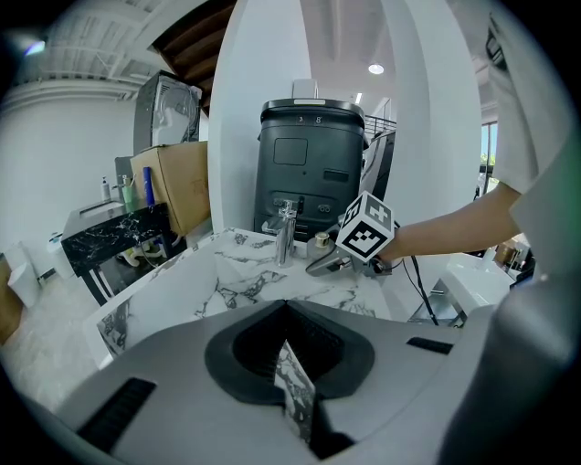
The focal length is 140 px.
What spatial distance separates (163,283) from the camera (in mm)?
213

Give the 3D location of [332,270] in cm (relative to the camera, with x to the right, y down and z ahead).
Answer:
(8.6, 7.8, 26.8)

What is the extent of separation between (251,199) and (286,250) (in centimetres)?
73.2

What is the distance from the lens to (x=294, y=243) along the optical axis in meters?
0.39

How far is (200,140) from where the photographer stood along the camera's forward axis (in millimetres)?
1275

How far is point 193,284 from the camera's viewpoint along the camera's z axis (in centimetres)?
29.7

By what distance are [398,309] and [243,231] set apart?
60.7cm

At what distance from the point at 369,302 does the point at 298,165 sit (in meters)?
0.60

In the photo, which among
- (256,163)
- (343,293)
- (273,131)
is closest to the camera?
(343,293)

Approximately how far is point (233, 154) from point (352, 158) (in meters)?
0.62

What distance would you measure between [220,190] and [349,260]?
0.70 meters

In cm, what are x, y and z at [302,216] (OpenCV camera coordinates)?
(6.2, -7.9, 69.1)

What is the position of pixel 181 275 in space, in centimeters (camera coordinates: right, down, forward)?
(-25.0, 9.9, 25.9)

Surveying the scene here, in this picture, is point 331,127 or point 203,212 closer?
point 331,127

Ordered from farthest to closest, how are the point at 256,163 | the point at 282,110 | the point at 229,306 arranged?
the point at 256,163 → the point at 282,110 → the point at 229,306

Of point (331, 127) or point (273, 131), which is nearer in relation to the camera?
point (331, 127)

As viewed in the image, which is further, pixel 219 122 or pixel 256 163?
pixel 256 163

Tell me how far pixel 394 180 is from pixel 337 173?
0.838 ft

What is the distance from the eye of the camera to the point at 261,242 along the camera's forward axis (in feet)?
1.36

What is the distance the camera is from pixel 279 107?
477 millimetres

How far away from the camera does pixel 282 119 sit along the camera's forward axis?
21.22 inches

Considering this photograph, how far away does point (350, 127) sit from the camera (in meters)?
0.50

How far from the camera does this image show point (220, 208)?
712 millimetres
